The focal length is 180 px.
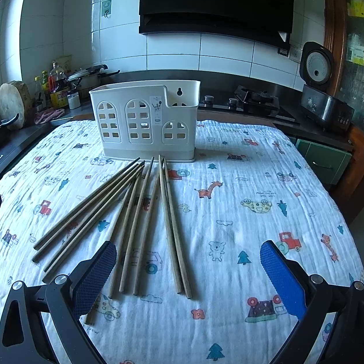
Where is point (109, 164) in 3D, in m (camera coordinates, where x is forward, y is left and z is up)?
(0.326, 0.140, 0.034)

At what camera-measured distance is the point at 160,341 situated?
0.113 metres

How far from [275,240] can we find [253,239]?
3.1 cm

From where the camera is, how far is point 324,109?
0.618 m

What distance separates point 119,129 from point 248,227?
264 mm

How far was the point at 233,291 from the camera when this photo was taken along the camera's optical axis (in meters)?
0.152

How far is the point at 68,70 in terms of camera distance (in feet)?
2.931

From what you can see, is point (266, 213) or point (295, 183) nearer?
point (266, 213)

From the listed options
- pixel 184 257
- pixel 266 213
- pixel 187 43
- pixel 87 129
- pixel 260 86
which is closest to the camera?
pixel 184 257

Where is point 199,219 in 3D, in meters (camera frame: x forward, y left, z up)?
(0.226, -0.022, -0.049)

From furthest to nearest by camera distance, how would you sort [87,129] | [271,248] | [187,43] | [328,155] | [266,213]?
[187,43] > [328,155] > [87,129] > [266,213] > [271,248]

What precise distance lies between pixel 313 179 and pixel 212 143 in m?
0.245

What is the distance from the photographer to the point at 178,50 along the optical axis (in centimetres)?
87.8

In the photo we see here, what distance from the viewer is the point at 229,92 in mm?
979

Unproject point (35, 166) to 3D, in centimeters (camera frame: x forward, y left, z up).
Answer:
(33.1, 36.5, 4.4)

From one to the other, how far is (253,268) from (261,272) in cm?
1.0

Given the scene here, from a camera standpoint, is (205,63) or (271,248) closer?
(271,248)

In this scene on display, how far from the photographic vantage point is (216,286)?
0.519 feet

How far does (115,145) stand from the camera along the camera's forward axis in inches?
12.78

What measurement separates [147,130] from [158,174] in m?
0.079

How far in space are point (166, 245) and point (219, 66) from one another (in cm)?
110.7

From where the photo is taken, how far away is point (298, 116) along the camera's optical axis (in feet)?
2.501
